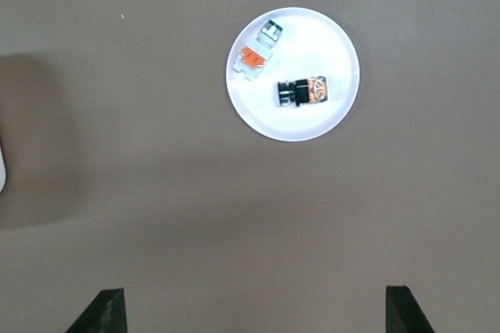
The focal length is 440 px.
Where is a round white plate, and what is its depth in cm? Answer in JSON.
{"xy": [313, 47], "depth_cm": 61.9}
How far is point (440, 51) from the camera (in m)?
0.62
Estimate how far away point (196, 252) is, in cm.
66.8
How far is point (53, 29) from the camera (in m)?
0.64
